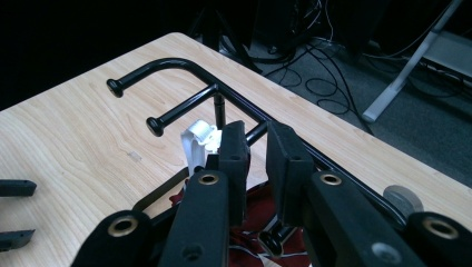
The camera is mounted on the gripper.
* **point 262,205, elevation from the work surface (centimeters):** 11.8
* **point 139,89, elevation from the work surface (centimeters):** 0.0
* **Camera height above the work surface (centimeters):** 29.4
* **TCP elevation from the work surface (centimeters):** 20.3
